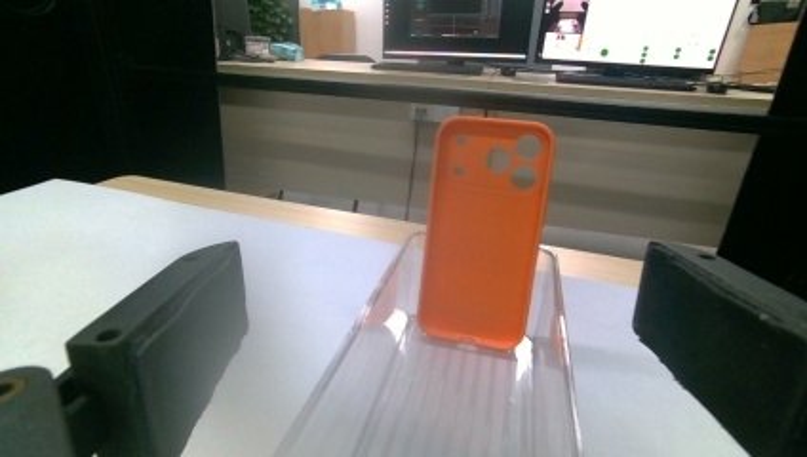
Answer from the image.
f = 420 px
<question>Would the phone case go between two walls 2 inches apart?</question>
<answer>No</answer>
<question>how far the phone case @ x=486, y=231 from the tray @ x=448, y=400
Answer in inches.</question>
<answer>4.3 inches</answer>
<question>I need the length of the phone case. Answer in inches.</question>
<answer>6.1 inches</answer>
